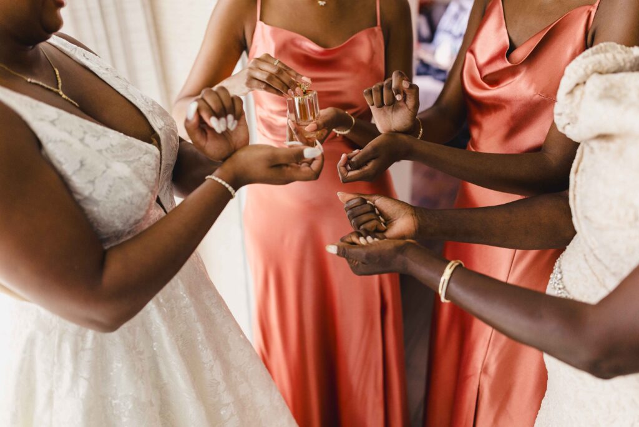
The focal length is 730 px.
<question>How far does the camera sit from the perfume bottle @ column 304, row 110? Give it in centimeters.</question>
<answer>~122.9 centimetres.</answer>
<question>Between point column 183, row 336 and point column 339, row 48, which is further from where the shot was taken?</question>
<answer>Point column 339, row 48.</answer>
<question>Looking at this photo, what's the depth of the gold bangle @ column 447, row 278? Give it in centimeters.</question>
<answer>~96.9 centimetres.</answer>
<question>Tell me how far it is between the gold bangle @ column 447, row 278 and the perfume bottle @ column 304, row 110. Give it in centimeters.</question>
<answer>~41.5 centimetres.</answer>
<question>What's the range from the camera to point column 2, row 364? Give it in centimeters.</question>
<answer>~101.2 centimetres.</answer>
